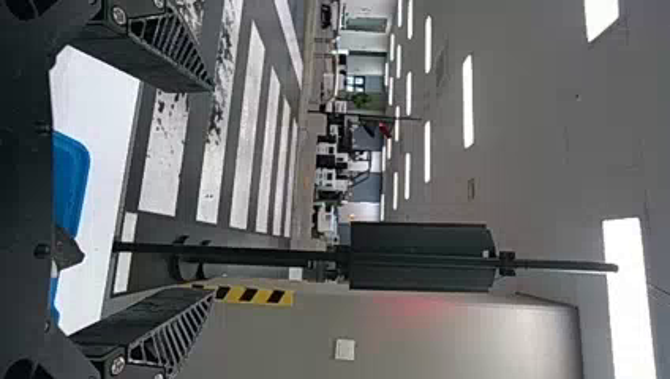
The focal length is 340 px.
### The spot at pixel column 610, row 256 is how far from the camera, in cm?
198.8

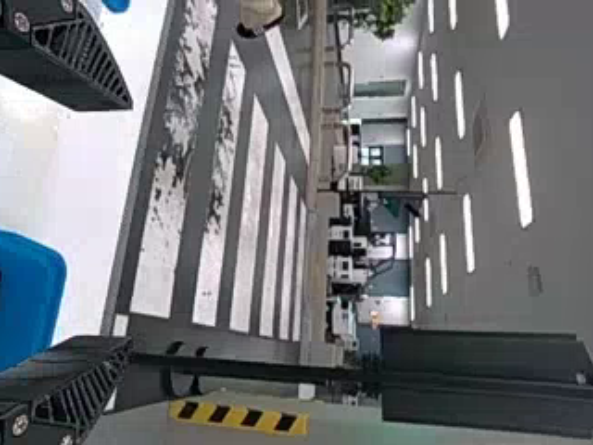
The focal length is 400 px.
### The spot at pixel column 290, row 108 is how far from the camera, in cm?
560.3

